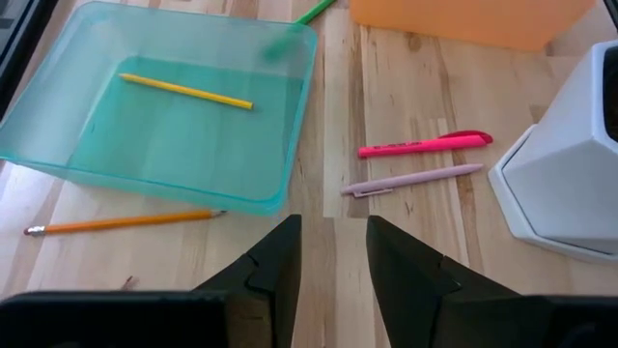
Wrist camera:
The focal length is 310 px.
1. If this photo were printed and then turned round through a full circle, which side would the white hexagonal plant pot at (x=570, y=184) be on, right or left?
Right.
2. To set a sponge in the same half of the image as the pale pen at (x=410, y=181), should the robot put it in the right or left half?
Right.
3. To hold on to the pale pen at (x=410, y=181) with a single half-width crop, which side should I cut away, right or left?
Left.
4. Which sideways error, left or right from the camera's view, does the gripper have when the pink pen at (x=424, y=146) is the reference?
Left.
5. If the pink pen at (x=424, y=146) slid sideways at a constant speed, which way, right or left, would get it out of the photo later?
Left.
